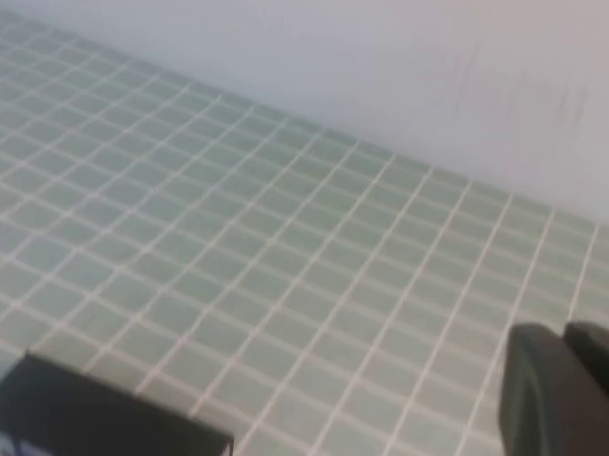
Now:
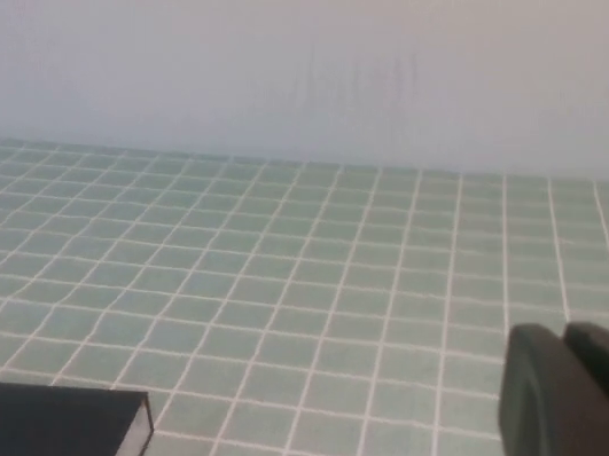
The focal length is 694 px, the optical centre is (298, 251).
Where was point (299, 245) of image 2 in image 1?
[407, 279]
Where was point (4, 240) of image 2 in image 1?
[125, 191]
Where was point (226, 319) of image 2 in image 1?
[320, 350]
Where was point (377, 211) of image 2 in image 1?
[496, 254]
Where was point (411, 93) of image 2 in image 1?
[570, 145]
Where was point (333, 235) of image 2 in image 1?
[444, 272]
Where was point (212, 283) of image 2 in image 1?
[314, 301]
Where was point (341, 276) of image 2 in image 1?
[443, 328]
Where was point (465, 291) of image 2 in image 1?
hidden
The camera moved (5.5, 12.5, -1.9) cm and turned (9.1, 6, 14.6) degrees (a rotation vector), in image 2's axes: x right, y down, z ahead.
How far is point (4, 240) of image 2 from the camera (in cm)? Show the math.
In image 1: (125, 191)
Lens distortion: small
With the camera's turn undone = (125, 191) rotated by (-9.1, -6, -14.6) degrees = (49, 357)
Parallax in y = 357 − 240 = 117 px
Pixels from centre = 357 − 251 = 106 px
Depth = (focal length × move down − pixels from centre × move ahead) ÷ parallax = (694 × 12.5 − 106 × (-1.9)) ÷ 117 = (8675 − (-201.4)) ÷ 117 = 8876.4 ÷ 117 = 75.9 cm
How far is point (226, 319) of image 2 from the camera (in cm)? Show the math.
In image 1: (320, 350)
Lens distortion: small
With the camera's turn undone = (320, 350) rotated by (-9.1, -6, -14.6) degrees = (287, 465)
Parallax in y = 465 − 319 = 146 px
Pixels from centre = 465 − 251 = 214 px
Depth = (focal length × move down − pixels from centre × move ahead) ÷ parallax = (694 × 12.5 − 214 × (-1.9)) ÷ 146 = (8675 − (-406.6)) ÷ 146 = 9081.6 ÷ 146 = 62.2 cm
